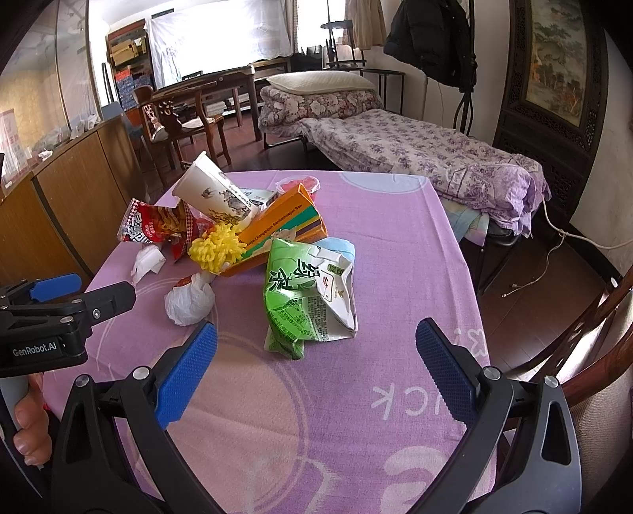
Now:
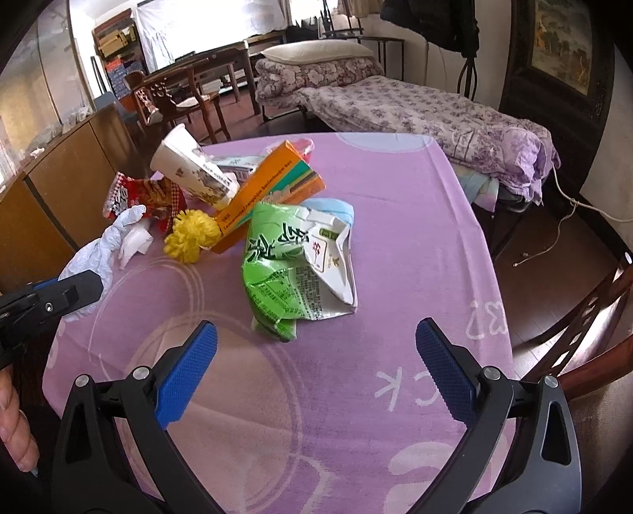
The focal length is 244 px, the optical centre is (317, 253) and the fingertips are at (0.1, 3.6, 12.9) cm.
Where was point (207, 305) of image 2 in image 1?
[221, 327]
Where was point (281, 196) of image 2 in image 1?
[290, 234]
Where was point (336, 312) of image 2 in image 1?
[339, 335]
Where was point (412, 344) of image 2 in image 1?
[402, 363]
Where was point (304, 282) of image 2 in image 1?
[314, 309]
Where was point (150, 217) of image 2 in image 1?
[163, 241]
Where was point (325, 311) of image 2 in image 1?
[330, 335]
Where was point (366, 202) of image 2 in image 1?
[365, 240]
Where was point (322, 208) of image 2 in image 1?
[329, 247]
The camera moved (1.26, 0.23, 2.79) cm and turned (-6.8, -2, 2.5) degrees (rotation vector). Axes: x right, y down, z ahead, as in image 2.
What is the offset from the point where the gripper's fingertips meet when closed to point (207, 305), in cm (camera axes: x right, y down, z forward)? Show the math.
In image 1: (221, 327)
Lens distortion: small
With the camera's turn undone = (221, 327) rotated by (6.8, 2, -2.5) degrees = (236, 299)
Disparity in x = 236 − 207 = 29 px
Pixels from centre = 236 − 317 = -81 px
Depth = (focal length × move right − pixels from centre × move ahead) ÷ disparity = (244 × 1.26 − (-81) × 2.79) ÷ 29 = (307.44 − (-225.99)) ÷ 29 = 533.43 ÷ 29 = 18.4 cm
Right of the camera ≈ -9.1 cm
Down from the camera ≈ 4.4 cm
Offset = (right, down, depth) − fingertips = (-9.1, 4.4, 18.4) − (0.1, 3.6, 12.9) = (-9.2, 0.8, 5.5) cm
If I closed now, would that point be between the fingertips? no
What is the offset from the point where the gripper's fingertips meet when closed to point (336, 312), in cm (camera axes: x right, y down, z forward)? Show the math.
In image 1: (339, 335)
Lens distortion: too large to triangulate
Depth by eye ≈ 15.2 cm
Right of the camera = (x − centre x) × depth ÷ focal length = (336 − 317) × 15.2 ÷ 244 = 1.2 cm
Down from the camera = (y − centre y) × depth ÷ focal length = (312 − 253) × 15.2 ÷ 244 = 3.7 cm
Offset = (right, down, depth) − fingertips = (1.2, 3.7, 15.2) − (0.1, 3.6, 12.9) = (1.1, 0.1, 2.3) cm
If I closed now, would that point be between the fingertips? no
